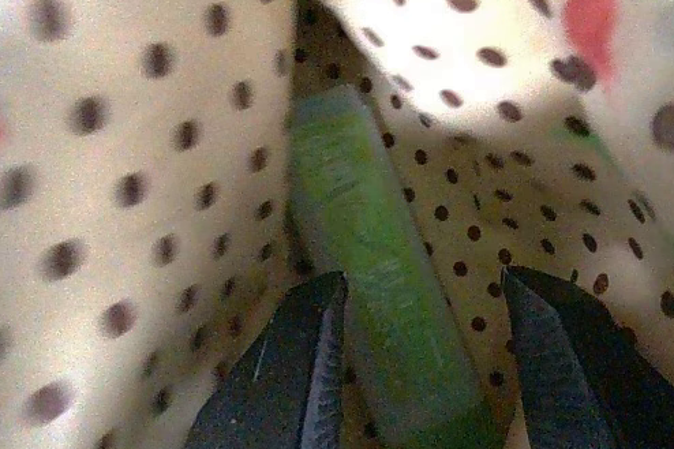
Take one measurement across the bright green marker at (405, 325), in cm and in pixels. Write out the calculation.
Real size: about 2.3 cm
Endpoints: (351, 347), (450, 309)
Apparent size = sqrt((450 - 351)^2 + (347 - 309)^2) = 106 px
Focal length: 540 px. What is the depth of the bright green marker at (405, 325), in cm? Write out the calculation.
Depth = focal length * real size / apparent size = 540 * 2.3 / 106 = 11.7 cm
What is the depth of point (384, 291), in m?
0.113
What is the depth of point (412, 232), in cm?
11.4
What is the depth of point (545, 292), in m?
0.083
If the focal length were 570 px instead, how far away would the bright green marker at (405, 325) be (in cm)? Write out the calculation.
Depth = focal length * real size / apparent size = 570 * 2.3 / 106 = 12.4 cm
